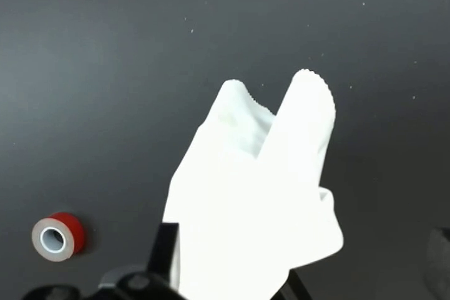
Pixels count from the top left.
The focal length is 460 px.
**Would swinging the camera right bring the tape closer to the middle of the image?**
No.

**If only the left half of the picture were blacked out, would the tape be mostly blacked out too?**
Yes.

